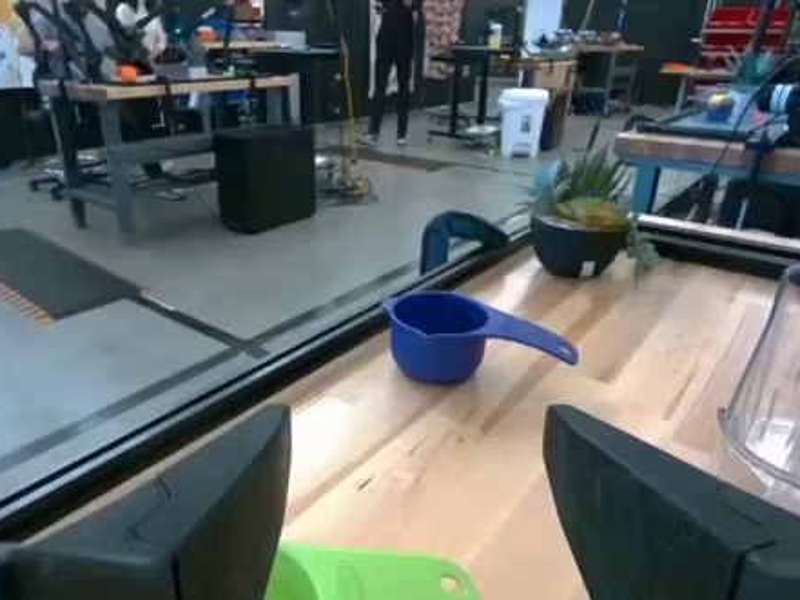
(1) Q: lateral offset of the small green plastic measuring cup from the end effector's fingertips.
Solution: left: 2.0 cm
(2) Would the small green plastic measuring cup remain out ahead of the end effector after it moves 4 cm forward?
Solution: yes
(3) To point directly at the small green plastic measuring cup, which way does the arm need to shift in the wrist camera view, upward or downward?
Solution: down
